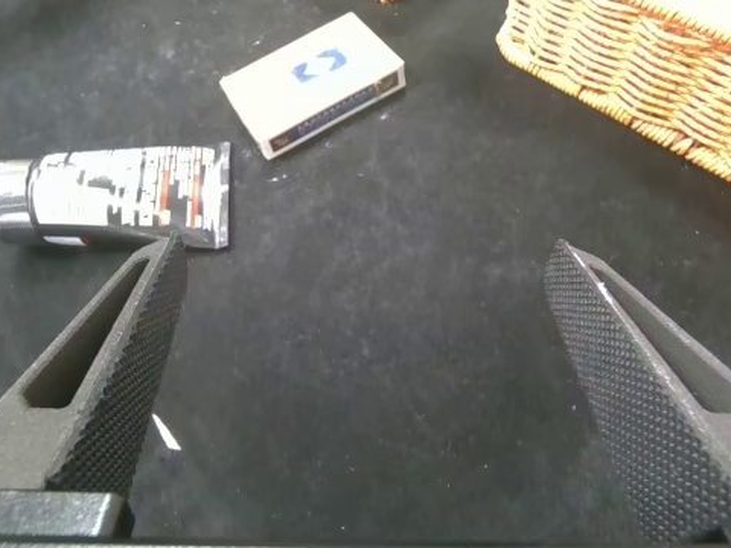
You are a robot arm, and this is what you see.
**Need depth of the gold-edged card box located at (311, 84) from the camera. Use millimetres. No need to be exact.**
289 mm

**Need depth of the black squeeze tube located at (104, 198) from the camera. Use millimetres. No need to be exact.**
252 mm

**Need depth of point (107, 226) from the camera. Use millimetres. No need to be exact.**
250 mm

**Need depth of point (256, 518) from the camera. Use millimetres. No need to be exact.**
200 mm

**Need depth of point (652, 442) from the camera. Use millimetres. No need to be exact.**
87 mm

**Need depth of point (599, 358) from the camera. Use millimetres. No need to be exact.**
105 mm

